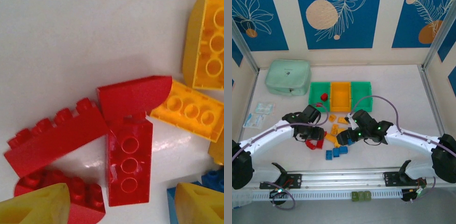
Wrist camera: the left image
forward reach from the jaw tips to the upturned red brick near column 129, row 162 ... 0.05 m
